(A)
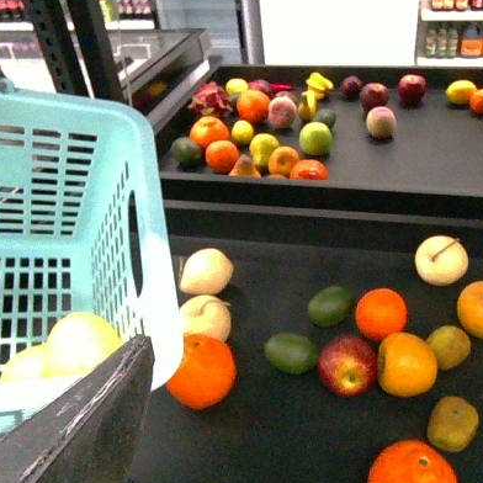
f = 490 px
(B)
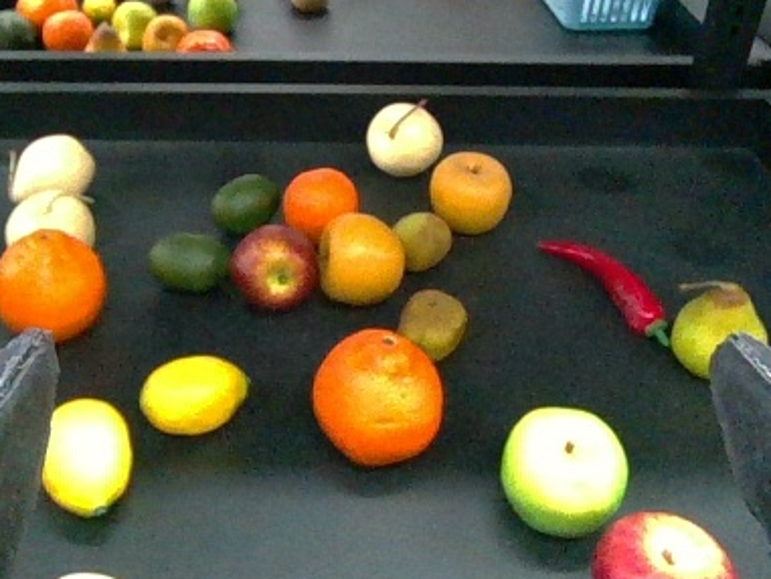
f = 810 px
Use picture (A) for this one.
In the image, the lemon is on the right.
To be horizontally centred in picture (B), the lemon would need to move right.
